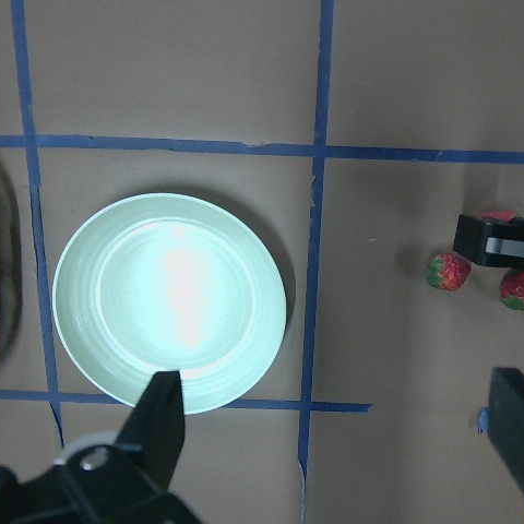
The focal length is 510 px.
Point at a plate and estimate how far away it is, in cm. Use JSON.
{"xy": [166, 284], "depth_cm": 44.6}
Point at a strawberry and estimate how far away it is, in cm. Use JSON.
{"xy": [448, 270], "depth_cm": 42.0}
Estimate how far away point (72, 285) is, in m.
0.43
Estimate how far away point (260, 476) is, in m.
0.51
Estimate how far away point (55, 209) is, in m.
0.43
